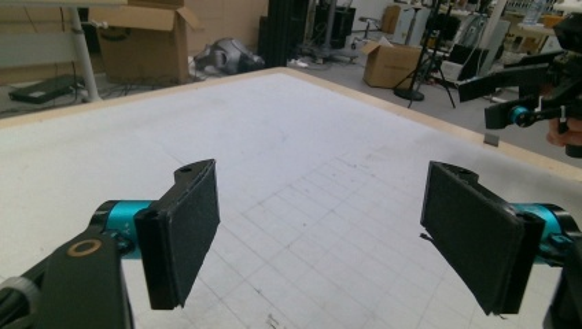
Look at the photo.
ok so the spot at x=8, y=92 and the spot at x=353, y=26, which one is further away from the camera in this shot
The spot at x=353, y=26 is the more distant one.
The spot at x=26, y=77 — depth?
Looks like 188.6 cm.
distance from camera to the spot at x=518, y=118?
It's about 28.2 cm away.
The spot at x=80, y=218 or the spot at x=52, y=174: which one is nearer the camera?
the spot at x=80, y=218
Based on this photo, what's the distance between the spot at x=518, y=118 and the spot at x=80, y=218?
Roughly 38.6 cm in a straight line.
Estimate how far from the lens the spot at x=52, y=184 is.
Roughly 24.4 cm from the viewpoint.
